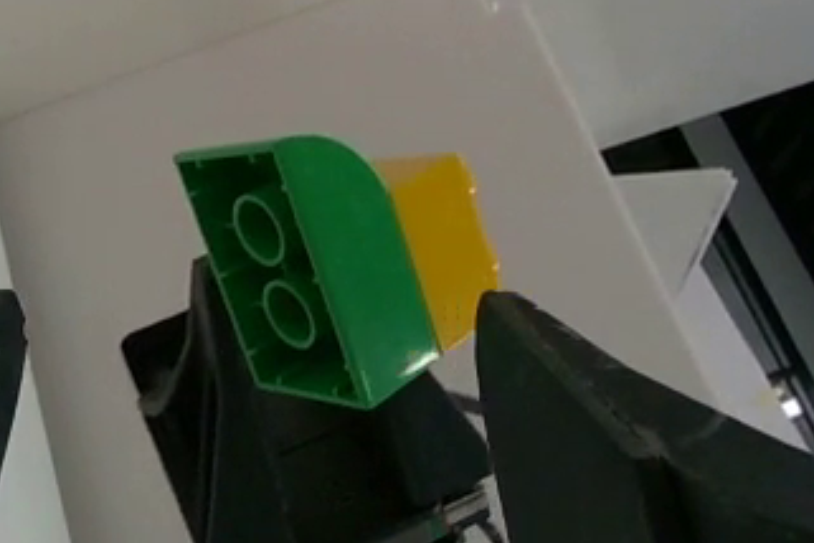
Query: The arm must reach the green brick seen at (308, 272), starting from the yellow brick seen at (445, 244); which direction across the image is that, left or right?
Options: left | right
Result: left
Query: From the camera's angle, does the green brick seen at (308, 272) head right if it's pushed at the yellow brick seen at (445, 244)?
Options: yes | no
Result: yes
